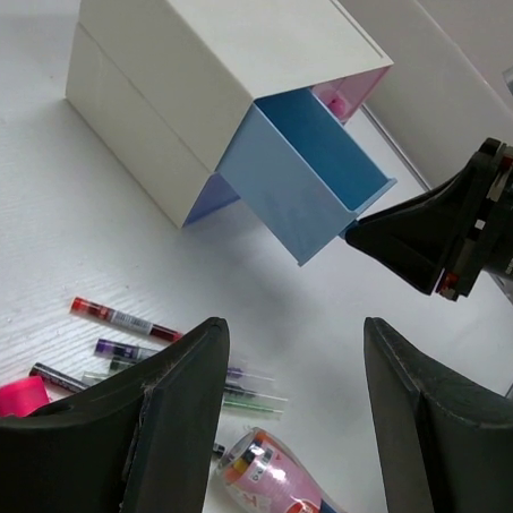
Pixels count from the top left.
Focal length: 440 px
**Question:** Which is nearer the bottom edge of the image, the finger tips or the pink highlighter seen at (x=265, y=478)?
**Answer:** the pink highlighter seen at (x=265, y=478)

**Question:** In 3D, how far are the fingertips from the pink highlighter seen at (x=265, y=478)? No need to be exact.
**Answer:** 18 cm

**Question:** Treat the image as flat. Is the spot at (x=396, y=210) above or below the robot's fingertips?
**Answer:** above

